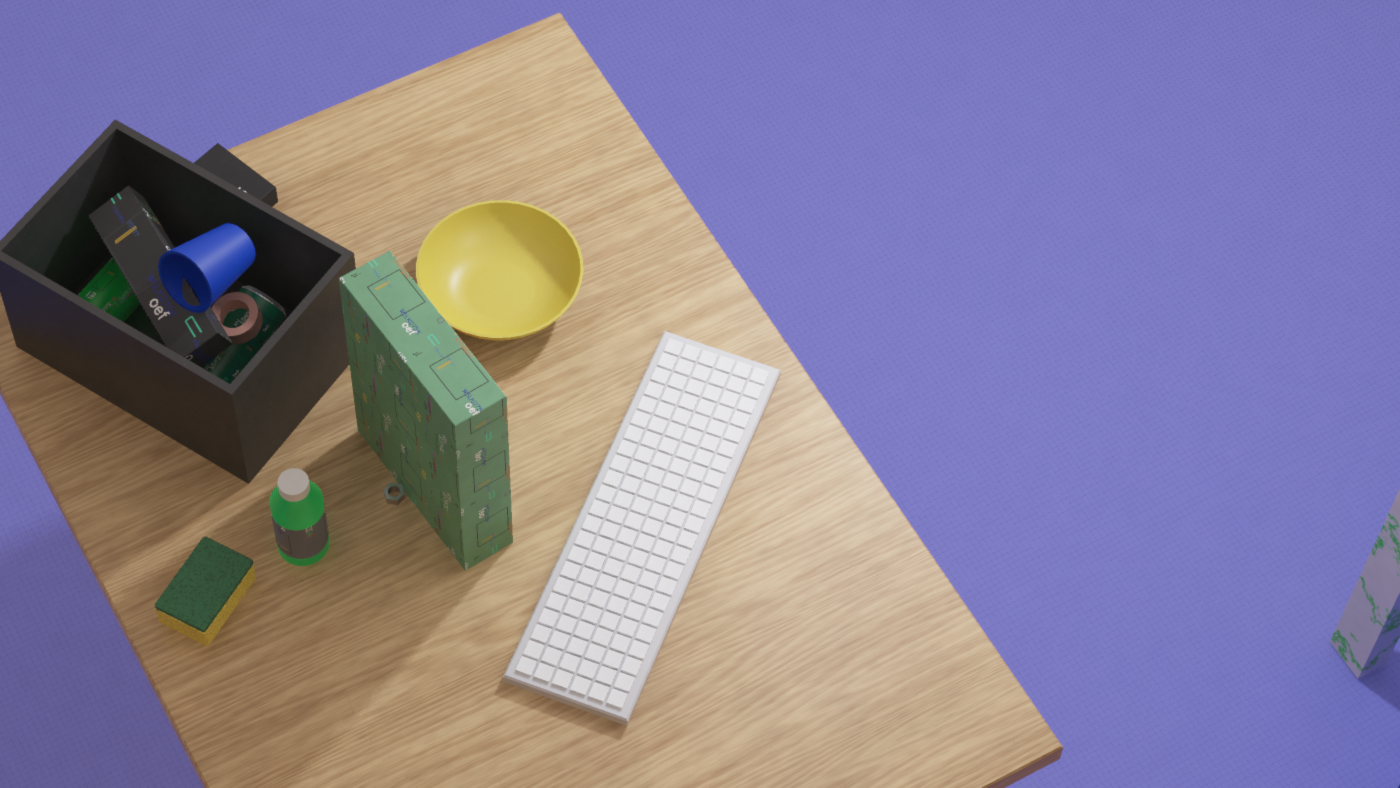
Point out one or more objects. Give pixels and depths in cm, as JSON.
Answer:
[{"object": "cup", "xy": [207, 265], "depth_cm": 292.2}, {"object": "bowl", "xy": [500, 269], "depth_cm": 315.1}]

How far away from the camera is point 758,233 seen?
430.8 centimetres

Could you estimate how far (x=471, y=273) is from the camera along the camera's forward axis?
314.7 cm

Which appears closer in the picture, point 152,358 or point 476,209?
point 152,358

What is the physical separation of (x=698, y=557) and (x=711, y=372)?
21.9cm

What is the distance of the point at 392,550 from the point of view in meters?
2.970

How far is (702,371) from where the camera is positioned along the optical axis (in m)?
3.075

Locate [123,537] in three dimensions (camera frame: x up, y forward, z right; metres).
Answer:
(-0.143, 2.969, -0.576)

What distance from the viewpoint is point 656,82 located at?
14.600ft

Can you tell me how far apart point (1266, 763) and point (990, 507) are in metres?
0.511

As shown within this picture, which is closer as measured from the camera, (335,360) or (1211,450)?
(335,360)

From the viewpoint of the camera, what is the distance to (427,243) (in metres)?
3.118

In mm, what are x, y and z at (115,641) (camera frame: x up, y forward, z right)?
(-327, 3924, -772)

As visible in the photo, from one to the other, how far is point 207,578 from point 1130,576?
154.6 centimetres

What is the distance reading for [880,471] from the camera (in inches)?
161.44

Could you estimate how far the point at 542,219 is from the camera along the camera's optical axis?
10.321 ft

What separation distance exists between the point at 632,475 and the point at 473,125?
1.594 feet

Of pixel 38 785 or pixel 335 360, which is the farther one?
pixel 38 785
